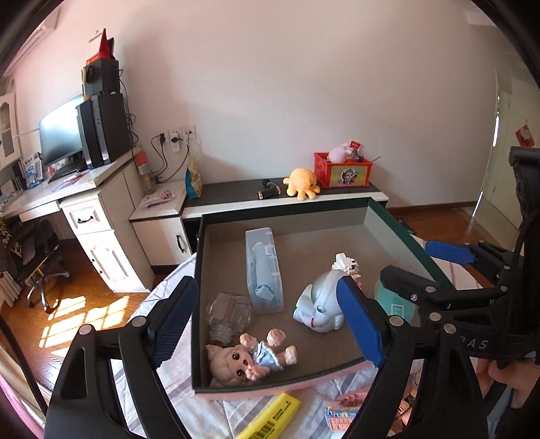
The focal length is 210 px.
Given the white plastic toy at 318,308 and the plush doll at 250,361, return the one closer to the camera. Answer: The plush doll is nearer.
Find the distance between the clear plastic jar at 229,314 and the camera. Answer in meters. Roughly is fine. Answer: The camera is 0.20 meters from the clear plastic jar at 229,314.
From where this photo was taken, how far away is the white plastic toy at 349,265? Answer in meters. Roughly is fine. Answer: I'd estimate 0.22 meters.
